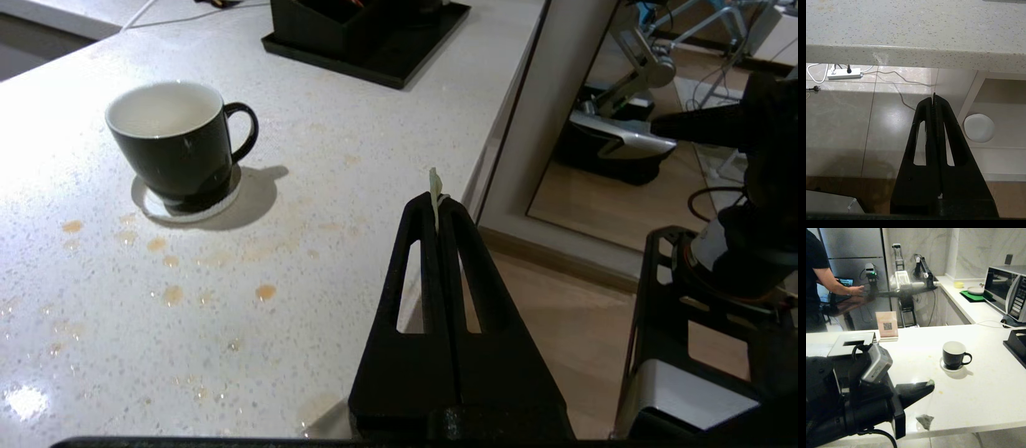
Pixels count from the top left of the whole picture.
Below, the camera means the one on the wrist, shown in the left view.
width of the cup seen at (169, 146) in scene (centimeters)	11.2
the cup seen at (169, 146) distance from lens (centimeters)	32.2
